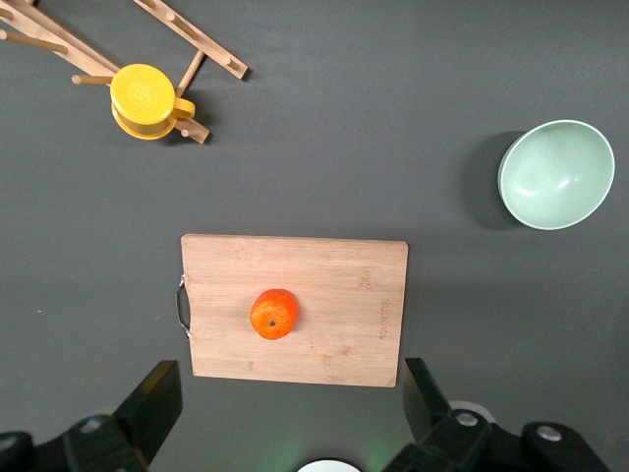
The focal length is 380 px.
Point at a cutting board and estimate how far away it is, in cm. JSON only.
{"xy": [346, 282], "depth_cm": 56.5}
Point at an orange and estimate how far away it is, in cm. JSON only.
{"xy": [273, 315], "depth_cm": 52.7}
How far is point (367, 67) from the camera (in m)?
0.498
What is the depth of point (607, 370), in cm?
59.0
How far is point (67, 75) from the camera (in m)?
0.524
